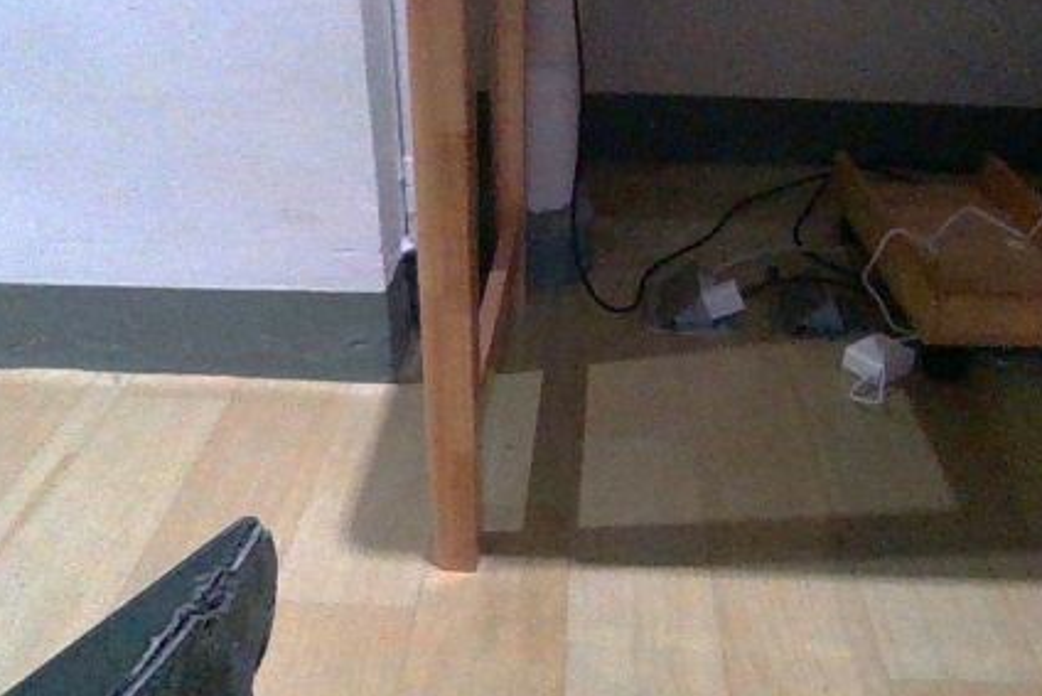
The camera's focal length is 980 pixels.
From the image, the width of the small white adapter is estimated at 71 mm.
